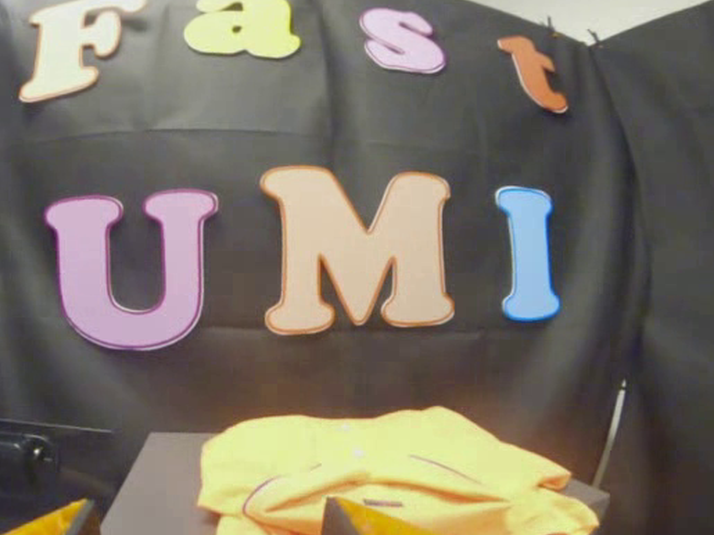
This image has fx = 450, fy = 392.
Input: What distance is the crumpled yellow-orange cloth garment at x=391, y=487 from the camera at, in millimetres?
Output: 260 millimetres.
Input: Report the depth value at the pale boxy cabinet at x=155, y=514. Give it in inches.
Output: 9.5 inches.
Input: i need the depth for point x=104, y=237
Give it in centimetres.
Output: 67.2 centimetres.
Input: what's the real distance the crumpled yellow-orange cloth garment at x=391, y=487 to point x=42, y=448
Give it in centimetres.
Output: 41.9 centimetres.
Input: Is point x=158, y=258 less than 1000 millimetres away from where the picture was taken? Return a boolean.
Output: True
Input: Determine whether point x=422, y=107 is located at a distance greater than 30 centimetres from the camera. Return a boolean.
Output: True
